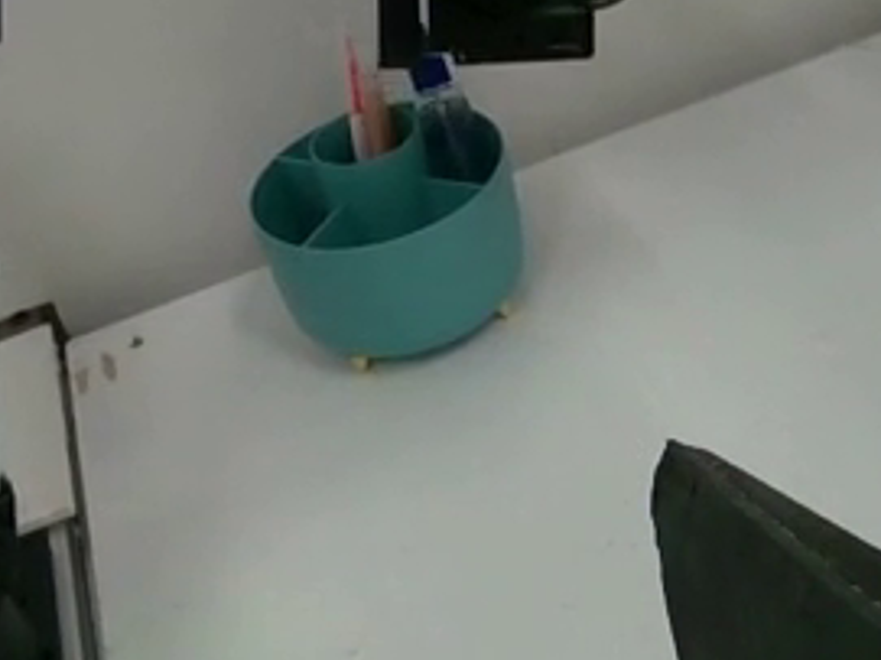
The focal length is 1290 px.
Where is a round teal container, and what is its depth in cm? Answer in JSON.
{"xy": [394, 258], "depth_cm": 66.9}
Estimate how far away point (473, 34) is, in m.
0.636
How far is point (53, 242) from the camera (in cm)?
84.9
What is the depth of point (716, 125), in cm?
83.5
